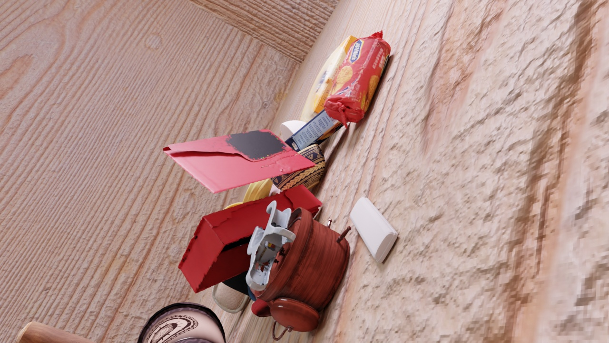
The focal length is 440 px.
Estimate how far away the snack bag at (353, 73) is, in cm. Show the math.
Edges: (382, 31), (340, 122)
Real size ≈ 17.5 cm
Size in pixels = √((382 − 340)² + (122 − 31)²) = 100 px
Distance = focal length × real size ÷ size in pixels = 440 × 17.5 ÷ 100 = 77.0 cm
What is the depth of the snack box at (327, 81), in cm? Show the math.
Edges: (347, 37), (307, 121)
Real size ≈ 20.6 cm
Size in pixels = √((347 − 307)² + (121 − 37)²) = 93 px
Distance = focal length × real size ÷ size in pixels = 440 × 20.6 ÷ 93 = 97.5 cm
